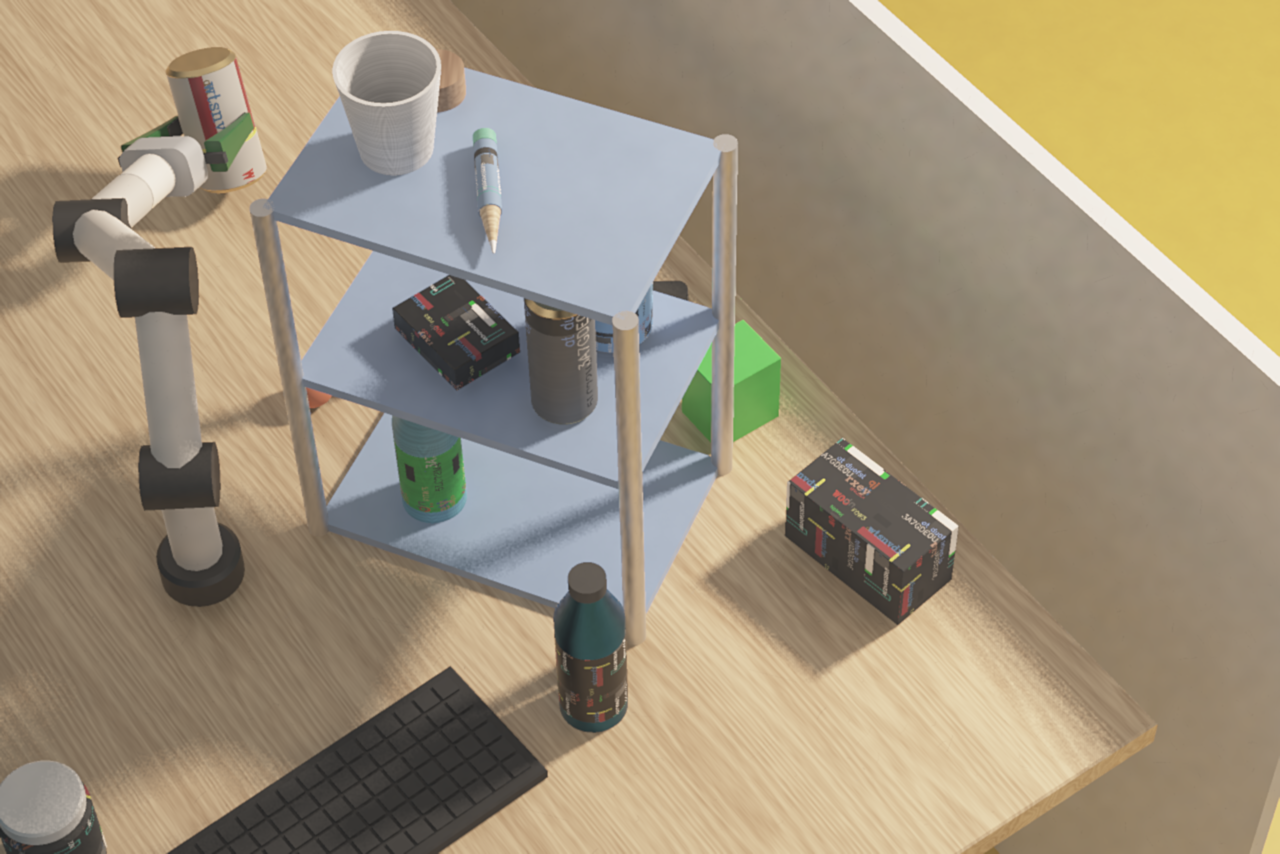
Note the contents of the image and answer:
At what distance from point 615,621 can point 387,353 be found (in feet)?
0.953

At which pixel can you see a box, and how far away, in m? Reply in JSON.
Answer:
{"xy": [870, 531], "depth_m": 2.239}

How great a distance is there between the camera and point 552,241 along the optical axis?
6.597ft

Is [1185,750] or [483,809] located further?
[1185,750]

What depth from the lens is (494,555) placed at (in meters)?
2.312

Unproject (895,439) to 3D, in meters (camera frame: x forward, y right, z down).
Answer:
(2.766, 0.258, 0.013)

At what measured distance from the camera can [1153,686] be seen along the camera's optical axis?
2.549 meters

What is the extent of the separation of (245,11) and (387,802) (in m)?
0.954

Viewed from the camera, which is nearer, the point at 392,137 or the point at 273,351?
the point at 392,137

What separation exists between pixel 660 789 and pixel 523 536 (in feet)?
0.886

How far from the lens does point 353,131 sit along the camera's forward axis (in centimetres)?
203.4

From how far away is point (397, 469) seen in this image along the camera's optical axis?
2.372 m

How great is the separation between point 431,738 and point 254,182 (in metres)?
0.627

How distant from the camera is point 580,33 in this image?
2.951 m

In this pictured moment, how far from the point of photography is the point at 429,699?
7.264ft

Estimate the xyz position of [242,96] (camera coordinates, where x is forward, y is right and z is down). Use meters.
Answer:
(2.520, -0.366, -0.304)

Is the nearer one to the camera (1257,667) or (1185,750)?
(1257,667)

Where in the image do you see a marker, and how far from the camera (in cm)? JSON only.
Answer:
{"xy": [487, 182], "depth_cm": 202.5}

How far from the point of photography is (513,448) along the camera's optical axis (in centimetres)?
213.9
